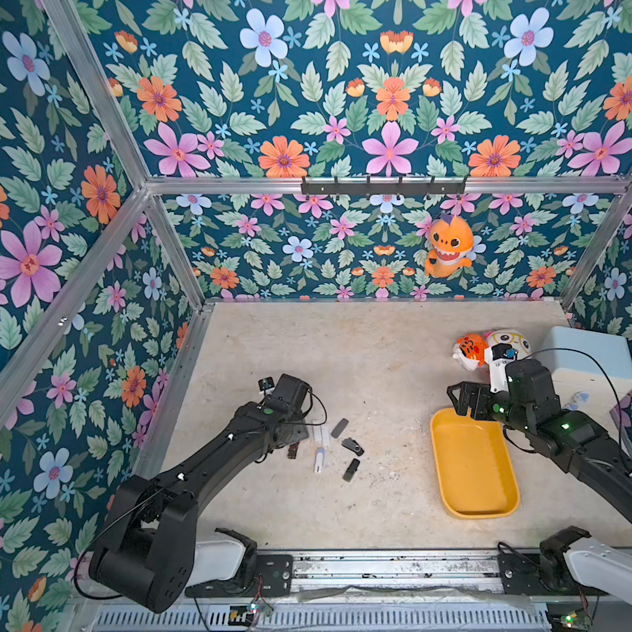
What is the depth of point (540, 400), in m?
0.599
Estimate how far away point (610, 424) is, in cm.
95.9
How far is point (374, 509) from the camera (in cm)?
83.7
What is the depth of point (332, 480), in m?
0.872
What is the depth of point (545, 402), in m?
0.602
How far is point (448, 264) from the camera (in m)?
1.052
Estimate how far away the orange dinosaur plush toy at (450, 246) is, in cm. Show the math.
Real span ≈ 10.9 cm
Opposite edges: (429, 244), (472, 247)
Span in pixels = sqrt((472 - 429)^2 + (247 - 244)^2) = 43 px
Focal length ≈ 390 px
Depth = focal length * real span / span in pixels = 390 * 10.9 / 43 = 98.9 cm
